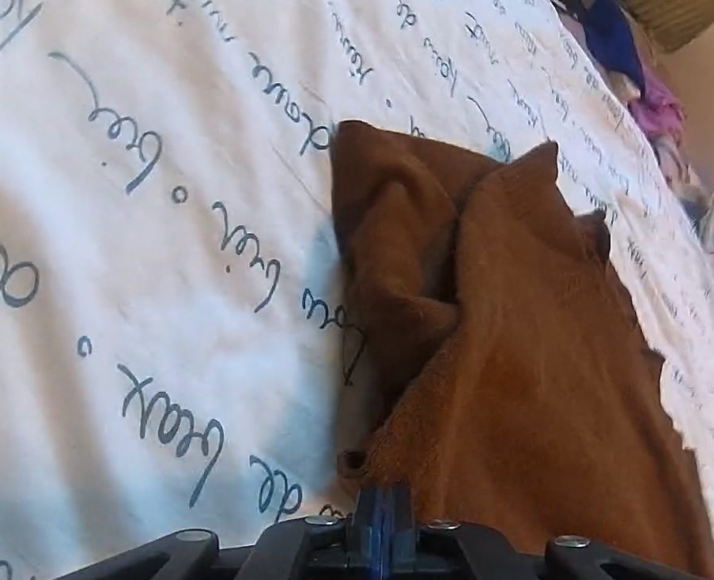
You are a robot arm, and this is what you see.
The actual distance between the spot at pixel [311, 318] and the spot at pixel [217, 559] is close to 11.7 cm.
In the comparison between the spot at pixel [271, 453] and the spot at pixel [433, 93], the closer to the camera is the spot at pixel [271, 453].
The distance between the camera and the spot at pixel [689, 396] comes out to 51.9 cm.
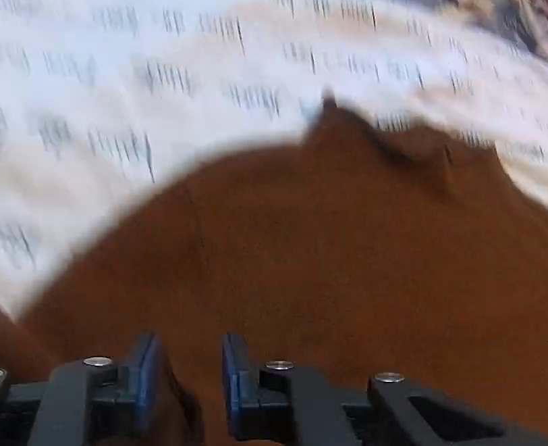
The actual distance between the spot at pixel [115, 36] and the spot at pixel [450, 158] is close to 25.0 cm.
The distance between the camera and the spot at pixel [450, 158] comes out to 35.2 cm.
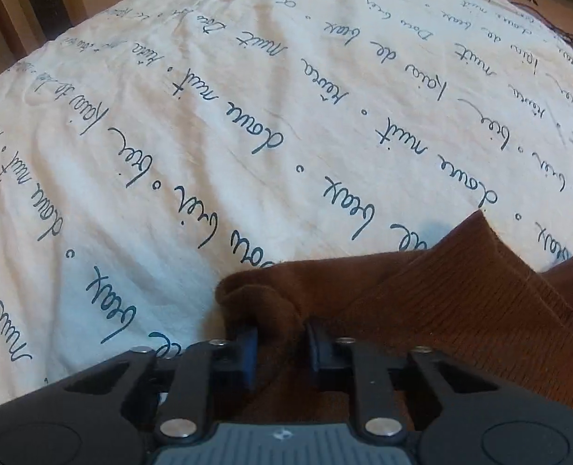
The actual distance between the spot at pixel [240, 365] and the spot at pixel [372, 382] is close to 3.6 cm.
The distance between the camera and the spot at pixel [441, 395] comes out to 6.3 cm.
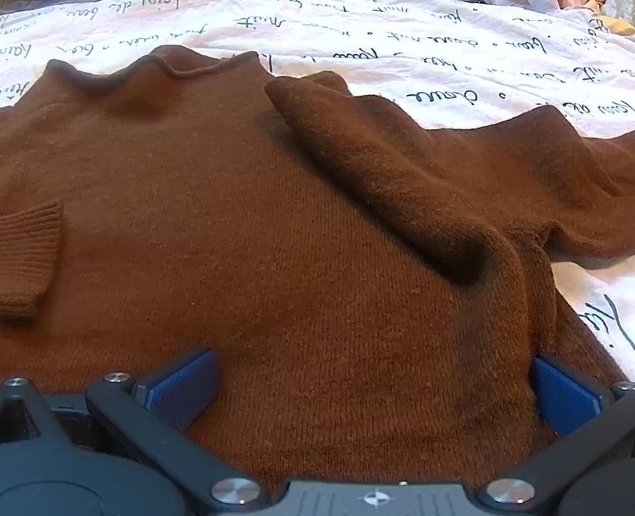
The actual distance between the spot at pixel [342, 136] and the spot at pixel [369, 45] is close to 18.0 cm.
The distance between the camera and the spot at pixel [560, 123] comes out to 23.6 cm.
